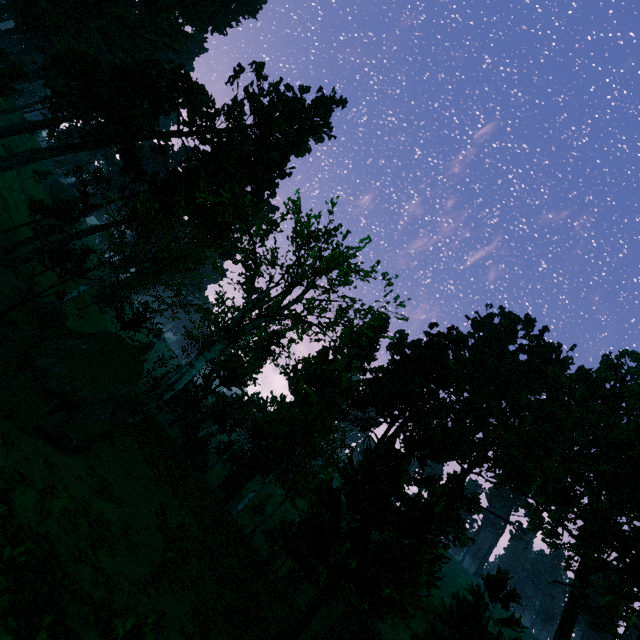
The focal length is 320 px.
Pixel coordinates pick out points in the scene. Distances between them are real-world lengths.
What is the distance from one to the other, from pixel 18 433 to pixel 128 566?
21.4ft

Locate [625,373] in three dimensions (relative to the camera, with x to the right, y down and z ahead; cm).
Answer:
(4791, 839, 5019)

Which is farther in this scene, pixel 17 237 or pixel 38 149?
pixel 17 237

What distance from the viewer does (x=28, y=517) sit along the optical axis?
31.4ft

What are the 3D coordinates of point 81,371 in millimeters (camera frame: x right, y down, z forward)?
(-11669, 2520, 15656)

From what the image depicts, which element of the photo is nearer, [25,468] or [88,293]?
[25,468]

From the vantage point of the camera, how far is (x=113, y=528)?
12.9 m

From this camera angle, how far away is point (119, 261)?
6303 cm

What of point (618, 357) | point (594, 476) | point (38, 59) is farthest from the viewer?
point (38, 59)

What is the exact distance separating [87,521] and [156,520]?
4665 millimetres

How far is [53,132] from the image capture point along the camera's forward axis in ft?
94.4

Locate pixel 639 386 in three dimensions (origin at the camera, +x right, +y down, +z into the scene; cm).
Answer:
(5161, 1074, 5169)

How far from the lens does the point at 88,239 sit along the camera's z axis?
250 ft

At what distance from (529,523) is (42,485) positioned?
56.0 meters

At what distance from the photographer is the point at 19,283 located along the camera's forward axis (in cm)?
2612

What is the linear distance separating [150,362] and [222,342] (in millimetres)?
65158

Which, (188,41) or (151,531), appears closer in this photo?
(151,531)

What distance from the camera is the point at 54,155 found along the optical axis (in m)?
28.8

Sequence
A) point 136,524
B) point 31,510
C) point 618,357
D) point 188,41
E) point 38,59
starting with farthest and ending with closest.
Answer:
point 38,59 → point 188,41 → point 618,357 → point 136,524 → point 31,510

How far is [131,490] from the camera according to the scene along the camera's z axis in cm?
1583

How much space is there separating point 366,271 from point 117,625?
20.8 m

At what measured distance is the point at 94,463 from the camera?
1507cm

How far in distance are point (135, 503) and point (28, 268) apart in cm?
3076
